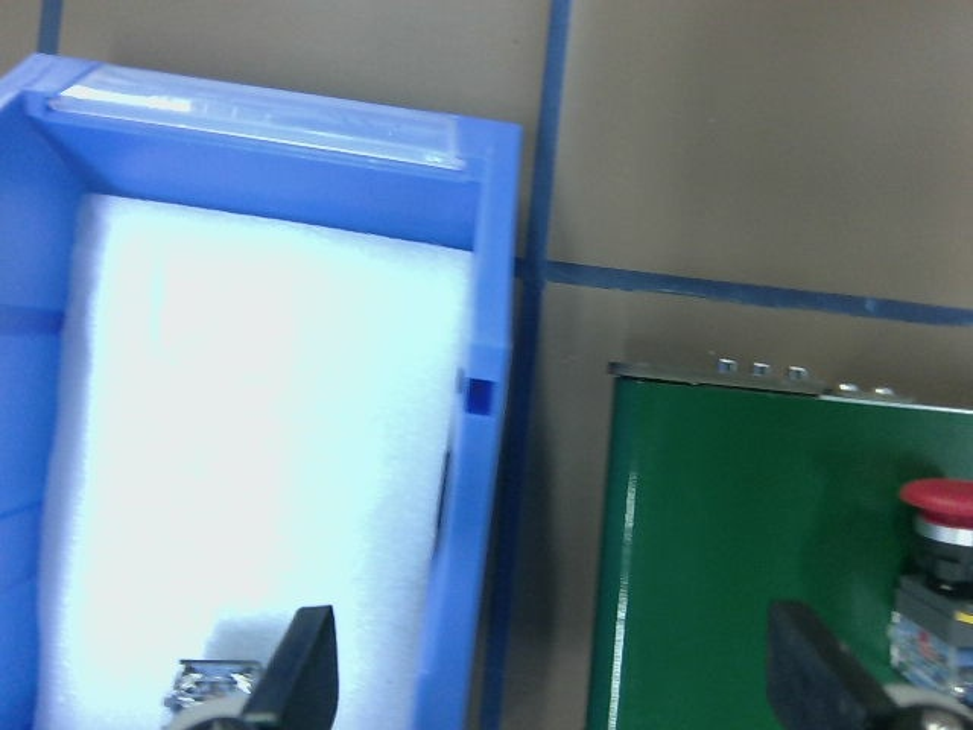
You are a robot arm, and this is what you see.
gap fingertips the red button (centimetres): 17.5
